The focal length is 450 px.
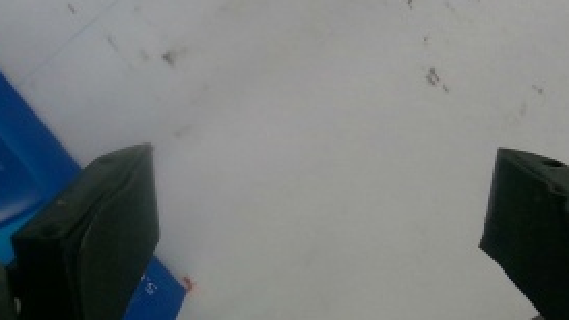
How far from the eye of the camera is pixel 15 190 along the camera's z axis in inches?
7.73

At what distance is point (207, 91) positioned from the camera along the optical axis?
24.7 cm

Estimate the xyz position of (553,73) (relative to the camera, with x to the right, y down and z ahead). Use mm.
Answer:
(148, -48, 248)

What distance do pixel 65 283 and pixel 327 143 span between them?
7.86 inches

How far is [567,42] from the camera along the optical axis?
24.4 centimetres

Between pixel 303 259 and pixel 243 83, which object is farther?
pixel 303 259

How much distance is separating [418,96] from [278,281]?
137mm

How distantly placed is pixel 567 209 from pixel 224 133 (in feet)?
0.645

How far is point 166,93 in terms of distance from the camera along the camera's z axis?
247 mm

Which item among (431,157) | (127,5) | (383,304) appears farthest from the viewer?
(383,304)

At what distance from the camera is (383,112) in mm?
251

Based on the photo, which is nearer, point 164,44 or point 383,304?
point 164,44

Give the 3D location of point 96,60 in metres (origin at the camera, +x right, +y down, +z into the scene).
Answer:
(-0.103, -0.055, 0.242)

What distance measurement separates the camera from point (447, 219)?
10.53 inches

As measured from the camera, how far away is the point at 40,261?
6.4 cm

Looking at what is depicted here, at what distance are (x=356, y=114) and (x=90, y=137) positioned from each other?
0.151m

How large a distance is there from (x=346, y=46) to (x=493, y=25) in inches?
3.15

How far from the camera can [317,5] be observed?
237 millimetres

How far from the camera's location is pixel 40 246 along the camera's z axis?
0.064 m

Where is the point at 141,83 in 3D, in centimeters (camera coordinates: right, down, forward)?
(-7.9, -4.2, 24.5)

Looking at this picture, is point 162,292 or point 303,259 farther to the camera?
point 303,259

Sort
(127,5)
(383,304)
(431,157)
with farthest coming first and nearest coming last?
(383,304) → (431,157) → (127,5)

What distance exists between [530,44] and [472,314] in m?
0.165
